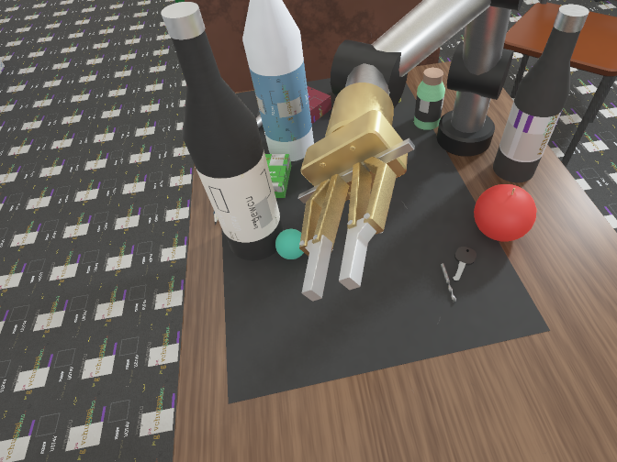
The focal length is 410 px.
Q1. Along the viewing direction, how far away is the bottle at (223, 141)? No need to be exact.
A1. about 0.40 meters

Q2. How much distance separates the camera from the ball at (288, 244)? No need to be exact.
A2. about 0.51 meters

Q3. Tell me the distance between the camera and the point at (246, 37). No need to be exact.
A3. about 0.53 meters

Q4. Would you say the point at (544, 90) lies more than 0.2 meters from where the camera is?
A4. yes

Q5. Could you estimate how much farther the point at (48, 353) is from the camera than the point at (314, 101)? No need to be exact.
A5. about 0.71 meters

